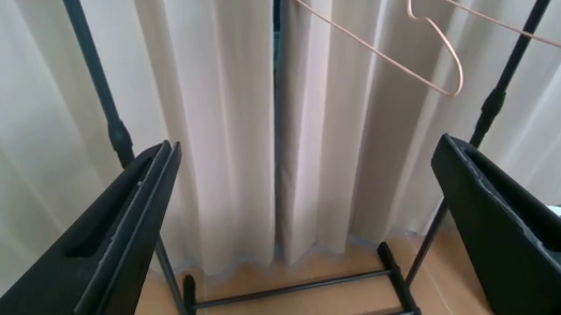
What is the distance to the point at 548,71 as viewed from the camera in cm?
95.5

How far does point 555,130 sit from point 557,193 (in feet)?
1.48

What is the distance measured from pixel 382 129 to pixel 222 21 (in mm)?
555

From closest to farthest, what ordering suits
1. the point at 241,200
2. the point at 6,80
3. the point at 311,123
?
the point at 6,80 → the point at 311,123 → the point at 241,200

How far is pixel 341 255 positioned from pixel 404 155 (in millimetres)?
521

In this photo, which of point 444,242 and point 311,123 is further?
point 444,242

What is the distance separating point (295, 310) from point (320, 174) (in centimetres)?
50.1

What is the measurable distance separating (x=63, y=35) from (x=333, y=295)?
1.12 m

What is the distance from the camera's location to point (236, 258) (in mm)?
1316

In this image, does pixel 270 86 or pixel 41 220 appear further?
pixel 41 220

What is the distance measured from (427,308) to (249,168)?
0.82 meters

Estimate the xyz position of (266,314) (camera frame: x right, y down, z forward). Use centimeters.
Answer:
(-5.0, 54.5, 120.4)

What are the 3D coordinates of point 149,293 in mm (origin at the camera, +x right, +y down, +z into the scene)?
(-476, 493, 1257)

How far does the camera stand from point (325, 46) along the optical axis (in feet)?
2.68

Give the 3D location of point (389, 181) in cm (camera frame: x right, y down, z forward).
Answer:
(35.7, 7.8, 115.1)

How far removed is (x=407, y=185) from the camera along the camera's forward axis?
1.21 metres

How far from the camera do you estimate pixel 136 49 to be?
72.1cm

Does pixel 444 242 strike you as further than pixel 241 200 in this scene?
Yes

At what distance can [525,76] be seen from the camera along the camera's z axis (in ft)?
3.25

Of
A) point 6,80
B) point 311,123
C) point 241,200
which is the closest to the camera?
point 6,80

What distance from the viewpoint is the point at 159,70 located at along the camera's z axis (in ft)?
2.46

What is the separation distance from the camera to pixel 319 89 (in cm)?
88.1

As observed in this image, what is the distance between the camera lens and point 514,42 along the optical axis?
2.847 ft
